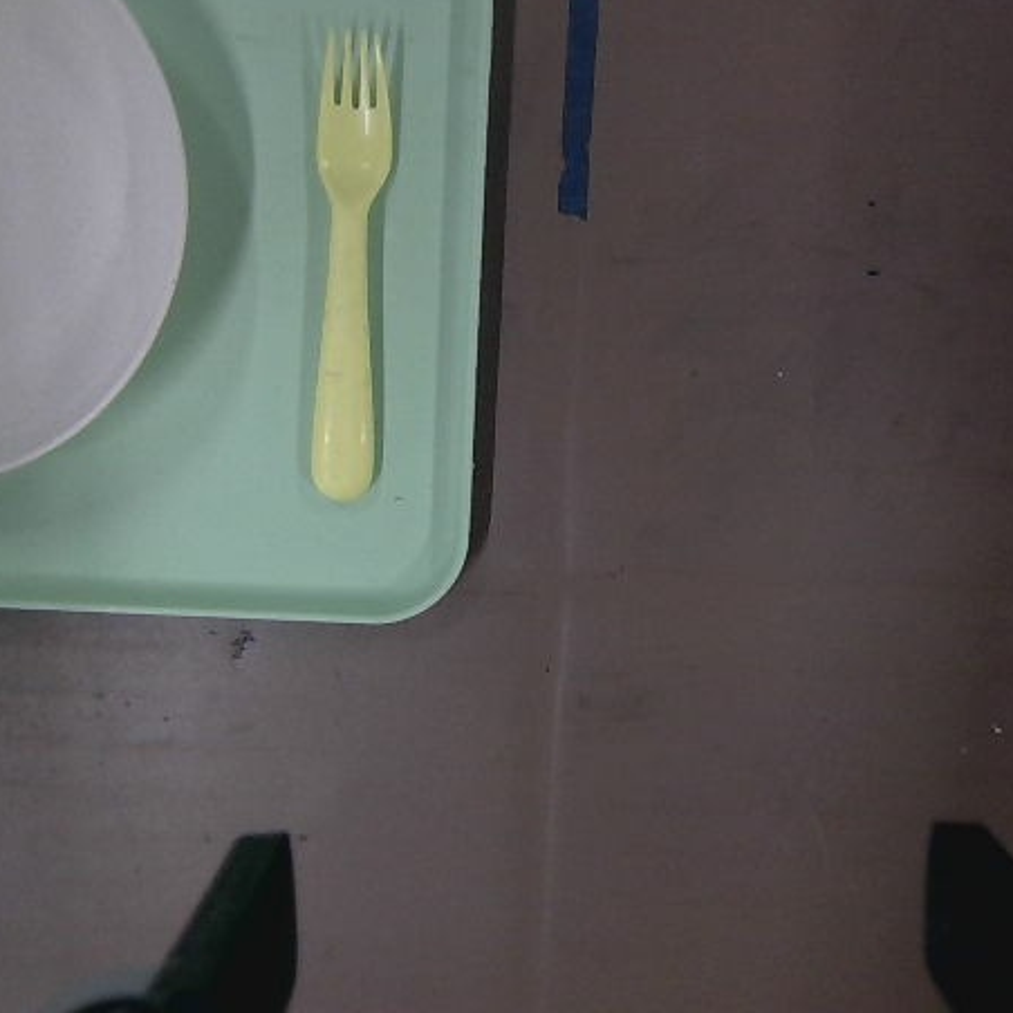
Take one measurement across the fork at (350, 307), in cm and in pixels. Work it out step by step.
Actual span ~ 16.0 cm
Edges: (348, 501), (355, 32)
Apparent span = sqrt((355 - 348)**2 + (501 - 32)**2) = 469 px
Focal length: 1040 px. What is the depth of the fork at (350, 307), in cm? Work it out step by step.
Depth = focal length * actual span / apparent span = 1040 * 16.0 / 469 = 35.5 cm
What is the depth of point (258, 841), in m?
0.137
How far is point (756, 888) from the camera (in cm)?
40.9
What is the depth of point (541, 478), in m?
0.379
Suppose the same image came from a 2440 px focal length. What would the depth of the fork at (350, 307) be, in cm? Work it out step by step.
Depth = focal length * actual span / apparent span = 2440 * 16.0 / 469 = 83.2 cm
